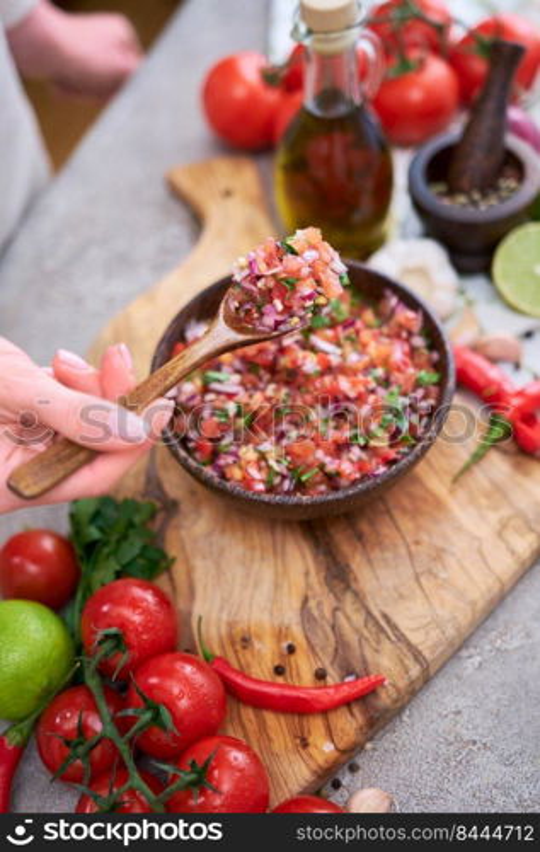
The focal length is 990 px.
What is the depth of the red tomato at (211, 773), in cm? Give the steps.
Endpoints: (168, 780), (268, 780)
Actual span ≈ 4.4 cm
Span in the image = 268 - 168 = 100 px
Depth = focal length × actual span / span in the image = 990 × 4.4 / 100 = 43.6 cm
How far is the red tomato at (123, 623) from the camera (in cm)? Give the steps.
Endpoints: (124, 578), (124, 680)
Actual span ≈ 4.9 cm
Span in the image = 680 - 578 = 102 px
Depth = focal length × actual span / span in the image = 990 × 4.9 / 102 = 47.6 cm
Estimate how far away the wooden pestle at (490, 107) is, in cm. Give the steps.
Endpoints: (511, 41), (467, 194)
Actual span ≈ 9.8 cm
Span in the image = √((511 - 467)² + (194 - 41)²) = 159 px
Depth = focal length × actual span / span in the image = 990 × 9.8 / 159 = 61.0 cm
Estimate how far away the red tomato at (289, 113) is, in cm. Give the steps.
Endpoints: (302, 91), (274, 139)
Actual span ≈ 3.9 cm
Span in the image = √((302 - 274)² + (139 - 91)²) = 56 px
Depth = focal length × actual span / span in the image = 990 × 3.9 / 56 = 68.9 cm
